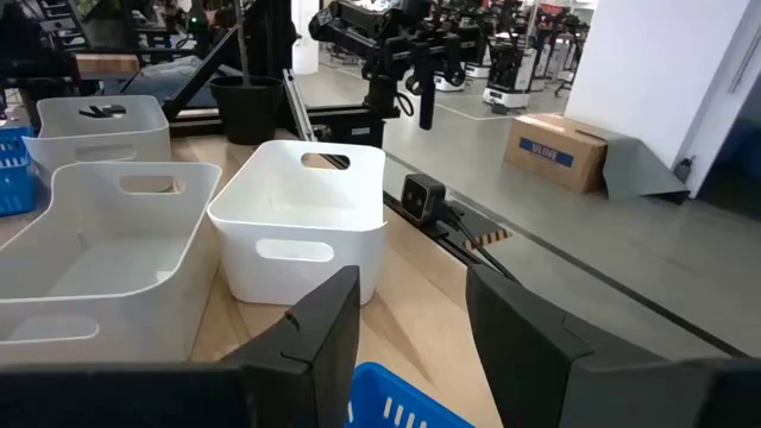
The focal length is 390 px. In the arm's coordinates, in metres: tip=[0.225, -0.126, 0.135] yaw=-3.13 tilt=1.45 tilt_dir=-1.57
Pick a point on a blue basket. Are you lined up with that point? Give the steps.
Blue basket: pixel (387, 403)
Spot straight below the gripper: below the image
Offset right in the image ≈ 0.002 m
Offset up in the image ≈ 0.051 m
Image right, in the arm's axes = (cos(yaw), sin(yaw)) = (cos(-3.13), sin(-3.13)) = (-1.000, -0.012)
Image up, in the arm's axes = (-sin(yaw), cos(yaw)) = (0.012, -1.000)
Move = offset right · image right + offset up · image up = 0.002 · (-1.000, -0.012) + 0.051 · (0.012, -1.000) = (-0.001, -0.051) m
Goal = tip + move = (0.225, -0.126) + (-0.001, -0.051) = (0.224, -0.177) m
Distance to move = √((-0.001)² + (-0.051)²) = 0.051 m
Lined up (within 0.02 m)? 0.051 ≥ 0.02, so no
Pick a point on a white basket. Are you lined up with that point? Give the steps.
White basket: pixel (294, 213)
Spot straight below the gripper: below the image
Offset right in the image ≈ -0.105 m
Offset up in the image ≈ 0.325 m
Image right, in the arm's axes = (cos(yaw), sin(yaw)) = (cos(-3.13), sin(-3.13)) = (-1.000, -0.012)
Image up, in the arm's axes = (-sin(yaw), cos(yaw)) = (0.012, -1.000)
Move = offset right · image right + offset up · image up = -0.105 · (-1.000, -0.012) + 0.325 · (0.012, -1.000) = (0.109, -0.324) m
Goal = tip + move = (0.225, -0.126) + (0.109, -0.324) = (0.334, -0.450) m
Distance to move = √(0.109² + (-0.324)²) = 0.342 m
Lined up (within 0.02 m)? 0.342 ≥ 0.02, so no
